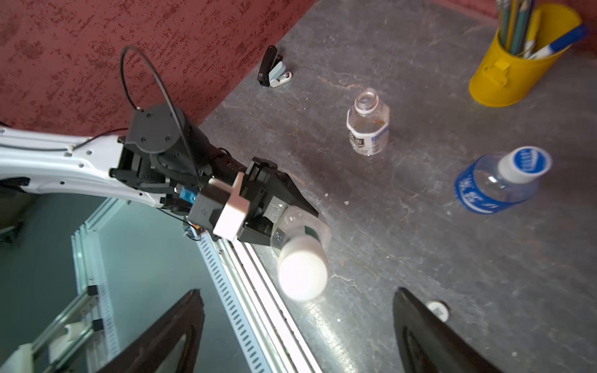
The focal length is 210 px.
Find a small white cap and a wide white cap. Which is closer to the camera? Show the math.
Small white cap: at (525, 163), depth: about 20.5 cm
Wide white cap: at (301, 260), depth: about 15.4 cm
Depths: 15.4 < 20.5
Answer: wide white cap
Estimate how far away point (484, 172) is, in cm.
24.8
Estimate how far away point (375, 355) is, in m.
0.37
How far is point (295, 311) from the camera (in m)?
0.44
